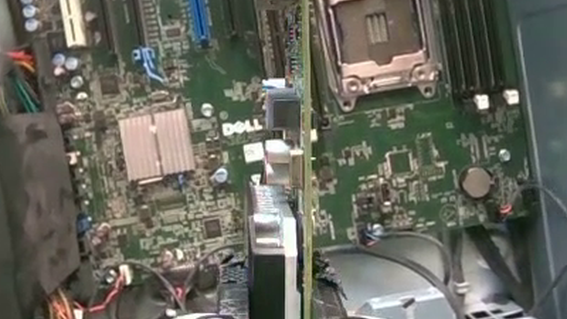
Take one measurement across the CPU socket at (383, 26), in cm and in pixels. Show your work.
Real span ≈ 7.6 cm
Edges: (320, 37), (431, 18)
Span in pixels = √((431 - 320)² + (37 - 18)²) = 113 px
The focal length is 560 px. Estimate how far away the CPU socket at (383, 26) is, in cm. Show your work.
Distance from the camera = focal length · real span / span in pixels = 560 · 7.6 / 113 = 37.7 cm
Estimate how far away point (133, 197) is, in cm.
37.4
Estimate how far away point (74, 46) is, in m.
0.361
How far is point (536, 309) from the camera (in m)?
0.388
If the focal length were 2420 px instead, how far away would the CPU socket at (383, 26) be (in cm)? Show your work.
Distance from the camera = focal length · real span / span in pixels = 2420 · 7.6 / 113 = 162.8 cm
